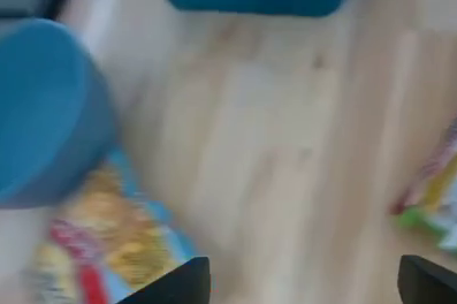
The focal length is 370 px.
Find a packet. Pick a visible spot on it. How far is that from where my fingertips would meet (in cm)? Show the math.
Where the fingertips would meet: pixel (310, 273), depth ~ 11.0 cm
Packet: pixel (111, 247), depth ~ 22.4 cm
Forward = object depth - fingertip depth = 22.4 - 11.0 = 11.4 cm
Right of the fingertips ~ -11.0 cm
Down from the fingertips ~ 0.4 cm
Total distance = sqrt(forward**2 + right**2 + down**2) = sqrt(11.4**2 + (-11.0)**2 + 0.4**2) = 15.8 cm
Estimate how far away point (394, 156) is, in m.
0.242
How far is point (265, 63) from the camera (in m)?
0.296
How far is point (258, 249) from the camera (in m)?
0.251
